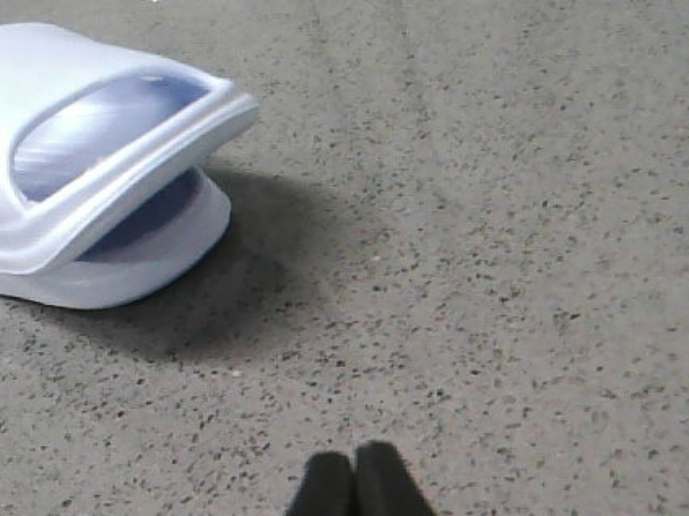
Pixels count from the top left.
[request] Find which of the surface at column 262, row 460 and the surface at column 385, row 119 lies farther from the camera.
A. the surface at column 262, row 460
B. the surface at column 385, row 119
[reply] B
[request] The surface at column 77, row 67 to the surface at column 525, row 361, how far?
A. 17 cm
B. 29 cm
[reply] A
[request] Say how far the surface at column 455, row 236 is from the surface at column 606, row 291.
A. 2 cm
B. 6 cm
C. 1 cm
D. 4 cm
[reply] B
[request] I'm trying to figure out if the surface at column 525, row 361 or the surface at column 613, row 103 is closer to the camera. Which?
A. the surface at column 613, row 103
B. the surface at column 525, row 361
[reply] B
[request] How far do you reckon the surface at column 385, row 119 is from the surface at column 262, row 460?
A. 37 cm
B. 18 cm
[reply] B
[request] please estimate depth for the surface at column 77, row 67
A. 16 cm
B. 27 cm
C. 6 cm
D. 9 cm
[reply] B
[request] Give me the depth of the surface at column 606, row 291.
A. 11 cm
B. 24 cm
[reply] B
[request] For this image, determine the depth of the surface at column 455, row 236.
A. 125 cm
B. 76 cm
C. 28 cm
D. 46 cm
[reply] C
